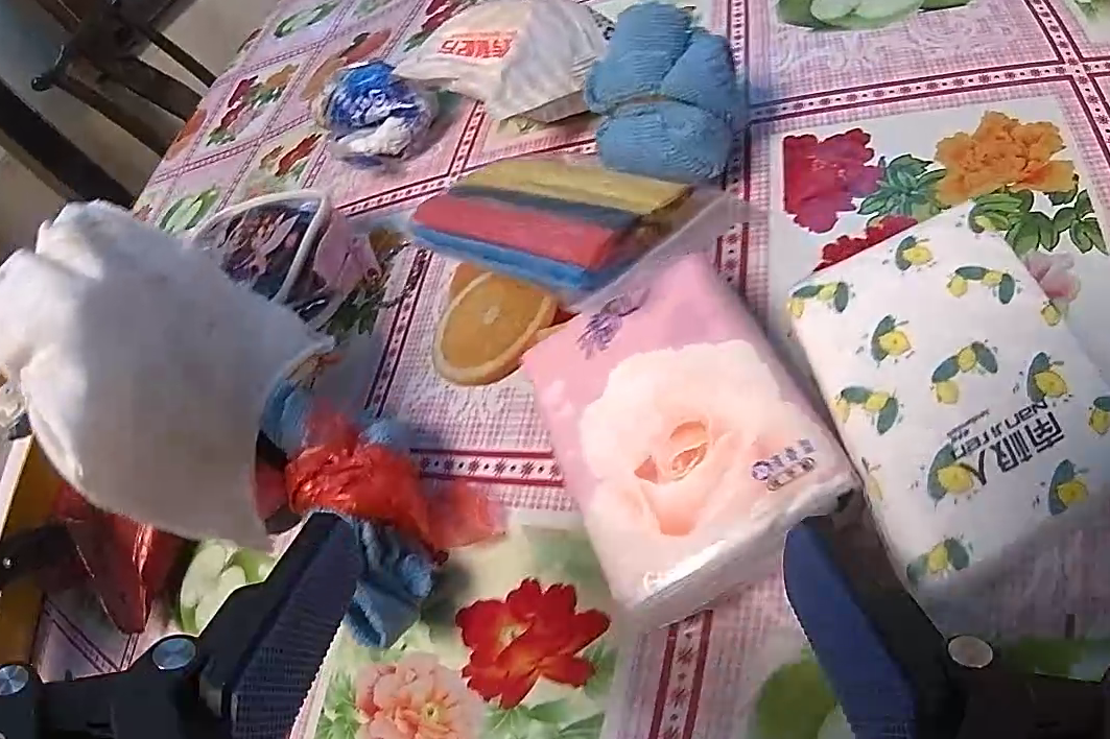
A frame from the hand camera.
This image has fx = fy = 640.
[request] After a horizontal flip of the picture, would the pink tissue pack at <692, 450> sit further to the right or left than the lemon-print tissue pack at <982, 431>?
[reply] right
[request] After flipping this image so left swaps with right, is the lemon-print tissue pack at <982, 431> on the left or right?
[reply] left
